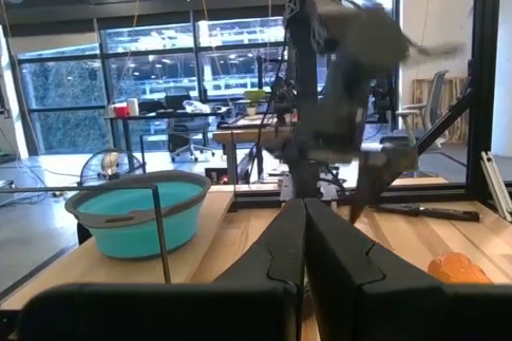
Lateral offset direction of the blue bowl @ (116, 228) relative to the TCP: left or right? Left, no doubt.
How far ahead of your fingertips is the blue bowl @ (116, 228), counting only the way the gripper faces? Approximately 258 mm.
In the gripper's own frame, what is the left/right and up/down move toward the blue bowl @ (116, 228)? Move the gripper 204 mm to the left and 169 mm down.
